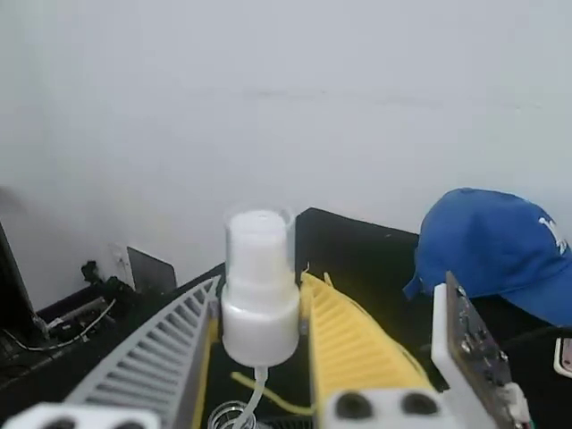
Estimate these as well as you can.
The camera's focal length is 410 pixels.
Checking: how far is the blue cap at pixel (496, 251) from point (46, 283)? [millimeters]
approximately 1991 mm
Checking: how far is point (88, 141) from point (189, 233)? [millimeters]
approximately 508 mm
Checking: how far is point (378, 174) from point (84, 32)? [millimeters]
approximately 971 mm
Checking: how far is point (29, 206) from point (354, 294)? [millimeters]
approximately 1778 mm
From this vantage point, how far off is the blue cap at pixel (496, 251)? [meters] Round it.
approximately 0.54 m
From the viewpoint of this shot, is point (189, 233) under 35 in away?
no
